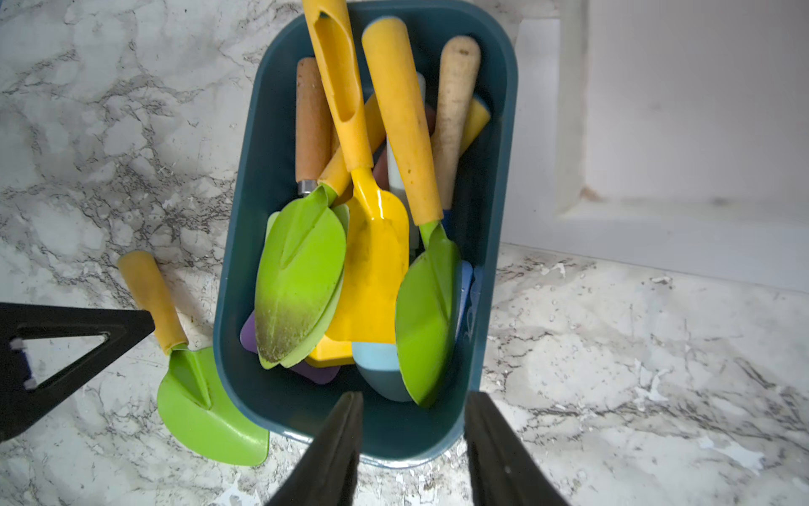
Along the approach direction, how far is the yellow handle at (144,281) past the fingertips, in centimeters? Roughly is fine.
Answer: 15 centimeters
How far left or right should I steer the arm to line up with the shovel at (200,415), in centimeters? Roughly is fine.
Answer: 16 centimeters left
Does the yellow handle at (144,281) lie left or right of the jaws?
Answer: Left
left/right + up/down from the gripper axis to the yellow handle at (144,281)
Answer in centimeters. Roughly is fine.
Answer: 23 centimeters left, 5 centimeters down
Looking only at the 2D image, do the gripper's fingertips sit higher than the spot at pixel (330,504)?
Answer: Yes
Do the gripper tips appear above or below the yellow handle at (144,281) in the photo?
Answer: Below
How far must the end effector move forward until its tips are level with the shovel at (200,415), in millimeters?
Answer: 80 millimeters
